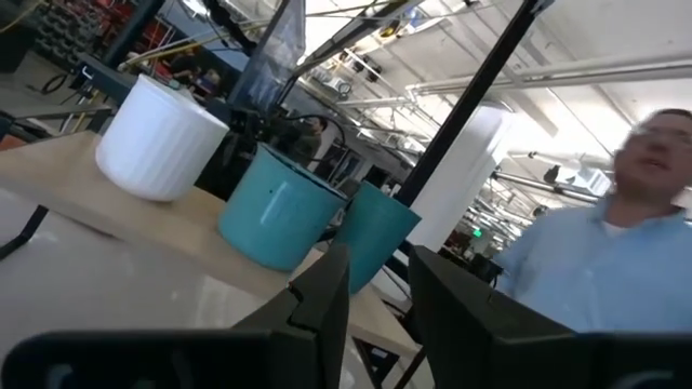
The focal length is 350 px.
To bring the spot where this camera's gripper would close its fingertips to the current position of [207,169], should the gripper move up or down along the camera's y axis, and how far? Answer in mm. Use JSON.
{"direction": "up", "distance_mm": 77}

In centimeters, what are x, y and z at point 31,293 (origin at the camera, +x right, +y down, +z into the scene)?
(-26.6, 8.0, 29.1)

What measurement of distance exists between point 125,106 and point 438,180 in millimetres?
4246

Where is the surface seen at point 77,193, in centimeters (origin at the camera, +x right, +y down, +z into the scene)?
(-20.9, -0.3, 26.7)

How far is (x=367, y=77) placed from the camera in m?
5.143

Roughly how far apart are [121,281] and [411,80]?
5.142 m

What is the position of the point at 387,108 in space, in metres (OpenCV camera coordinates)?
(0.569, -1.315, 5.149)

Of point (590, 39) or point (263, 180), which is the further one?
point (590, 39)

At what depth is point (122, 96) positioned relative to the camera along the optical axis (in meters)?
1.017

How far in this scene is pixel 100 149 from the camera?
320 mm

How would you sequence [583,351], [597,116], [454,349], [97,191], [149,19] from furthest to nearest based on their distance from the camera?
1. [597,116]
2. [149,19]
3. [97,191]
4. [454,349]
5. [583,351]

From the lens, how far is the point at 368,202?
0.440m

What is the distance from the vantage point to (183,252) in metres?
0.291

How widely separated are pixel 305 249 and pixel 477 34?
393.2cm

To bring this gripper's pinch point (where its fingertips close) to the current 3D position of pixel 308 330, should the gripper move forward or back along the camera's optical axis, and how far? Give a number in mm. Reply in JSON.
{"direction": "back", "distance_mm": 52}

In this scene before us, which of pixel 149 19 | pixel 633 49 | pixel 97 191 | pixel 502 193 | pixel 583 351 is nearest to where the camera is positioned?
pixel 583 351

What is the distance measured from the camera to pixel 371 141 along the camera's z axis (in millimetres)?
5100

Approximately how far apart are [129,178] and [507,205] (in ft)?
17.562

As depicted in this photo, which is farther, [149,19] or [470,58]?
[470,58]

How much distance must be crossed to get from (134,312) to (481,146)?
169.97 inches

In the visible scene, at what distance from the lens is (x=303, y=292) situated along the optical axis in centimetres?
7.2

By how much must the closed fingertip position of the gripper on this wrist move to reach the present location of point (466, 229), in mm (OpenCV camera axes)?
(1685, 437, 4931)

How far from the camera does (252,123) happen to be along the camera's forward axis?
0.575 metres

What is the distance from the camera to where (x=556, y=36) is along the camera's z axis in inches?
123.53

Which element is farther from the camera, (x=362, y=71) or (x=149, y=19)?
(x=362, y=71)

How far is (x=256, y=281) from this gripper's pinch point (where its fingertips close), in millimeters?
244
